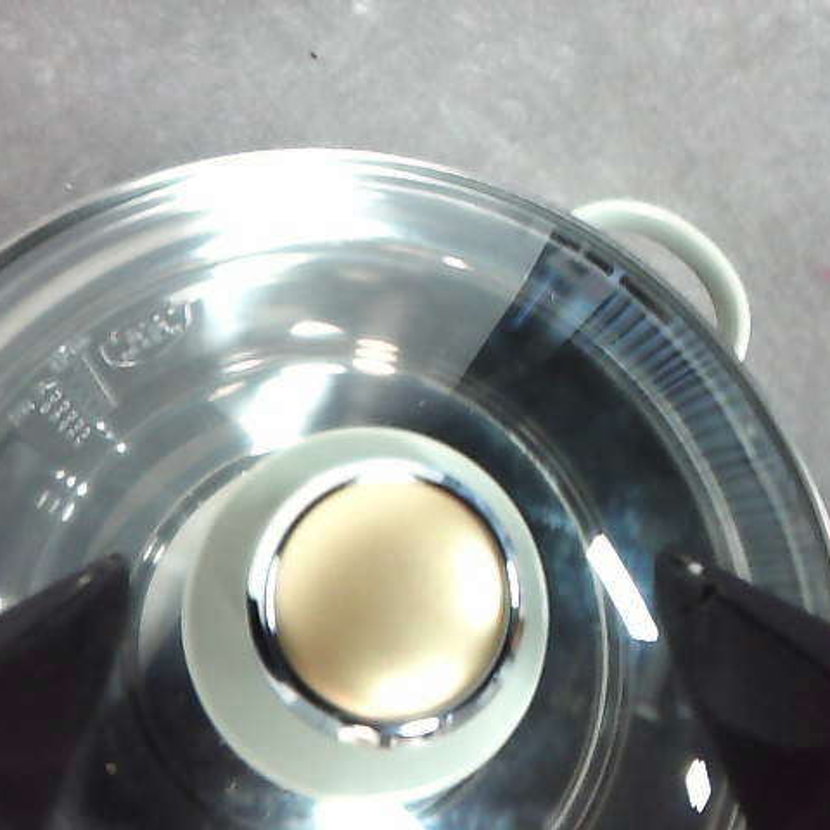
With the knob seen at [386, 604] and the side handle seen at [704, 253] compared, the object at the greater distance from the fingertips is the side handle.
To avoid the lid seen at [346, 279], the gripper should sidestep right.
Against the lid seen at [346, 279], in depth from the camera, the knob seen at [386, 604] is closer.
